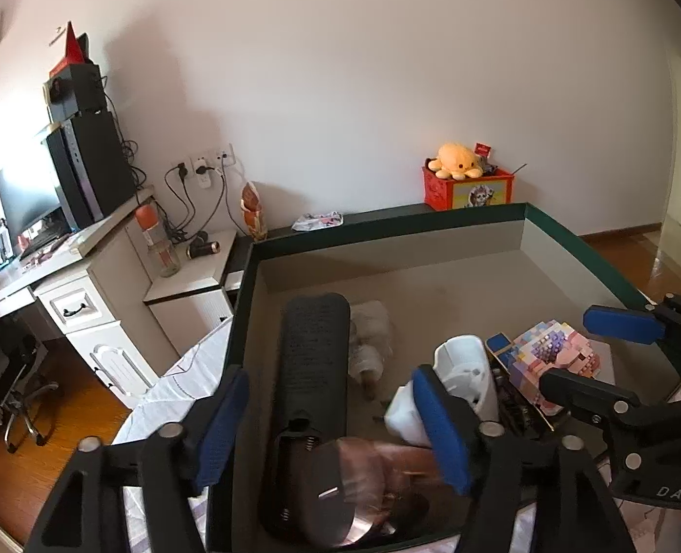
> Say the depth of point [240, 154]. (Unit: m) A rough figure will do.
Roughly 1.02 m from the viewpoint.
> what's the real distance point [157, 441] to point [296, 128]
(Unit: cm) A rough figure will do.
112 cm or so.
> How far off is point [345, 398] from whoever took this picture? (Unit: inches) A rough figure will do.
Depth: 6 in.
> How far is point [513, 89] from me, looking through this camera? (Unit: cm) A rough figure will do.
The depth is 99 cm.
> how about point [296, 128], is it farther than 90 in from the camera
No
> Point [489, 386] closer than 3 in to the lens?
No
